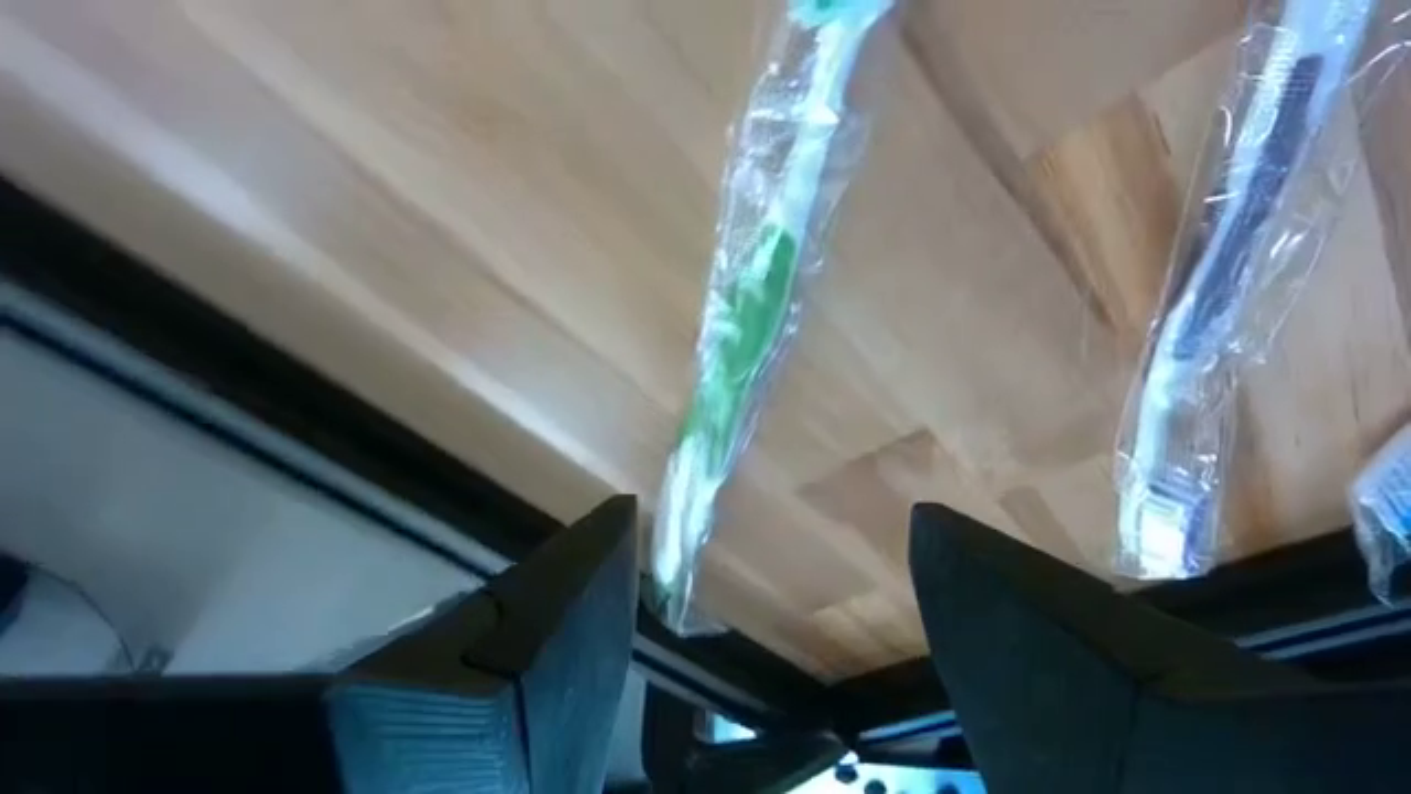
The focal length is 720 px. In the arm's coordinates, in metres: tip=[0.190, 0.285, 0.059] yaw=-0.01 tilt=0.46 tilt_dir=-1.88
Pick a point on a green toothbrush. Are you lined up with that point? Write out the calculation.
Green toothbrush: at (750, 331)
Spot straight below the gripper: (797, 329)
Gap right in the picture ≈ -0.009 m
Gap up in the picture ≈ 0.002 m
Picture right, in the arm's axes = (cos(yaw), sin(yaw)) = (cos(-0.01), sin(-0.01)) = (1.000, -0.010)
Picture up, in the arm's axes = (-sin(yaw), cos(yaw)) = (0.010, 1.000)
Move = gap right · picture right + gap up · picture up = -0.009 · (1.000, -0.010) + 0.002 · (0.010, 1.000) = (-0.009, 0.002) m
New position = tip + move = (0.190, 0.285) + (-0.009, 0.002) = (0.181, 0.287) m
Length of the move = √((-0.009)² + 0.002²) = 0.009 m
Lined up (within 0.02 m)? 0.009 < 0.02, so yes
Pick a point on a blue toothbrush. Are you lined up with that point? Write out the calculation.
Blue toothbrush: at (1213, 331)
Spot straight below the gripper: (797, 329)
Gap right in the picture ≈ 0.079 m
Gap up in the picture ≈ 0.005 m
Picture right, in the arm's axes = (cos(yaw), sin(yaw)) = (cos(-0.01), sin(-0.01)) = (1.000, -0.010)
Picture up, in the arm's axes = (-sin(yaw), cos(yaw)) = (0.010, 1.000)
Move = gap right · picture right + gap up · picture up = 0.079 · (1.000, -0.010) + 0.005 · (0.010, 1.000) = (0.079, 0.004) m
New position = tip + move = (0.190, 0.285) + (0.079, 0.004) = (0.269, 0.289) m
Length of the move = √(0.079² + 0.004²) = 0.079 m
Lined up (within 0.02 m)? 0.079 ≥ 0.02, so no
